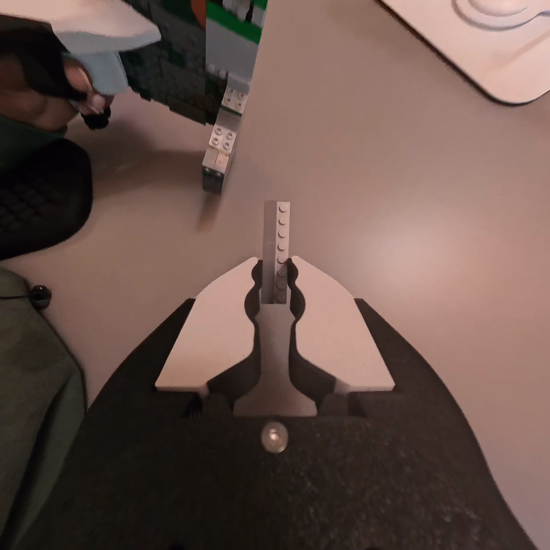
the long one-stud-wide light grey plate @ column 281, row 235 or pixel column 314, row 86 farther away:
pixel column 314, row 86
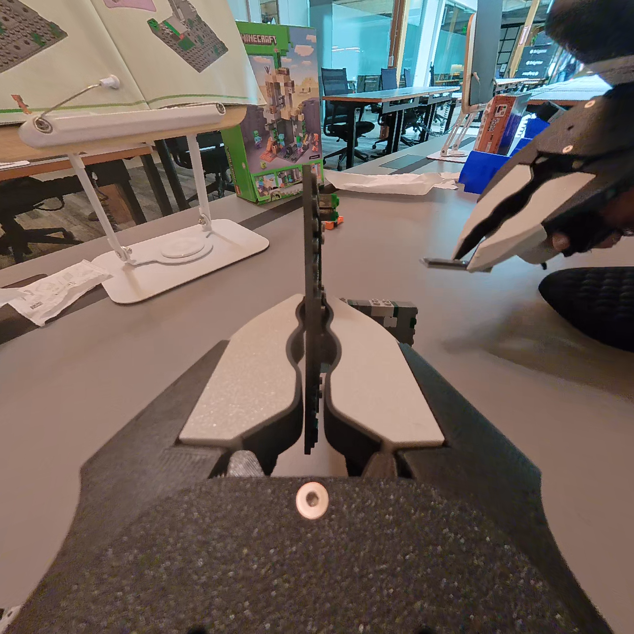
the white stand @ column 185, row 254 or the set box @ column 281, row 116 farther away:
the set box
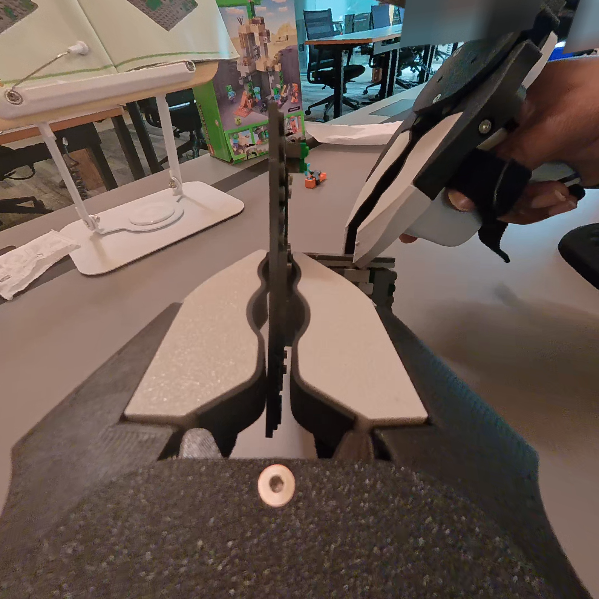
the grey column @ column 370, row 268 or pixel column 451, row 140 farther away:
the grey column @ column 370, row 268
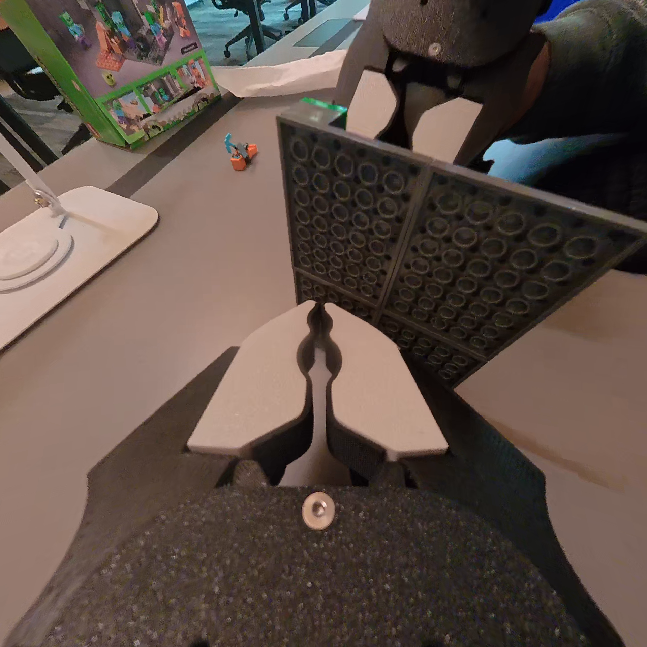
pixel column 391, row 36 or the dark grey baseplate @ column 455, row 262 farther away:
pixel column 391, row 36
